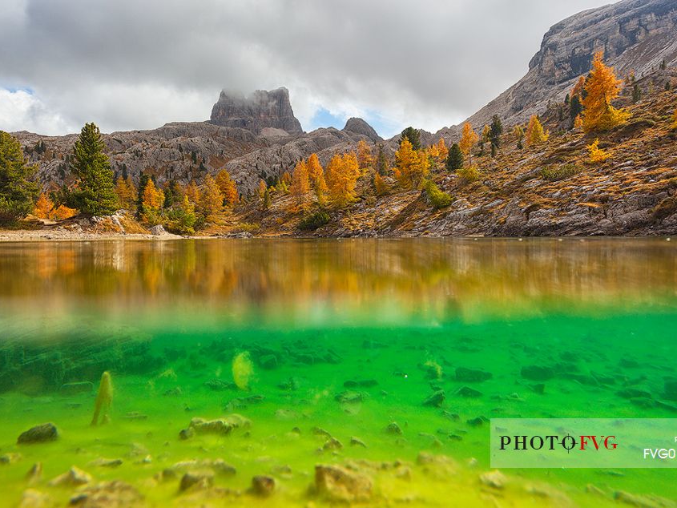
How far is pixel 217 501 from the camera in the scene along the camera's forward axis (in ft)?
8.01

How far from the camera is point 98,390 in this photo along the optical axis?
13.8 feet

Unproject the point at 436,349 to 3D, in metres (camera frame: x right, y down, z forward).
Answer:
(1.73, 1.69, 5.87)

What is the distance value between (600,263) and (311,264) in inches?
547

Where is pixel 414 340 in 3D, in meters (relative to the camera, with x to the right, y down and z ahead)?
(1.44, 1.65, 6.31)

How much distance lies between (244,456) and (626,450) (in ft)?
12.0

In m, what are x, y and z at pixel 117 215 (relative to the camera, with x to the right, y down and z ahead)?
(-45.94, -7.86, 69.36)

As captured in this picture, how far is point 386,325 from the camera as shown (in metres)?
7.20

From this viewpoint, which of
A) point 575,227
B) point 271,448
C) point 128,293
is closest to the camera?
point 271,448

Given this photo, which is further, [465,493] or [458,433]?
[458,433]

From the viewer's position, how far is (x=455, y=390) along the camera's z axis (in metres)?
4.45

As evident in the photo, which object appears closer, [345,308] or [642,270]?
[345,308]

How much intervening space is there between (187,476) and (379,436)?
5.94 ft

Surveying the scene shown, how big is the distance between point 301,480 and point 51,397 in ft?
12.0

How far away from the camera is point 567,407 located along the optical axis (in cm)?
395

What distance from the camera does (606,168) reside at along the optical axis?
49710 mm

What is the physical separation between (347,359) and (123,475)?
11.3 feet

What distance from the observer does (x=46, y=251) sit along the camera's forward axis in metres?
26.2

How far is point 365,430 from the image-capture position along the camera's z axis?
3.55 meters

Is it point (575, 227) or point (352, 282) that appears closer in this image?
point (352, 282)

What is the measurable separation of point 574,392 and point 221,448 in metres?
4.30

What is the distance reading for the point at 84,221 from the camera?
60.4 meters

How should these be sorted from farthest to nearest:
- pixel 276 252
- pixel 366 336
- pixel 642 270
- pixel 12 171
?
pixel 12 171 > pixel 276 252 > pixel 642 270 > pixel 366 336
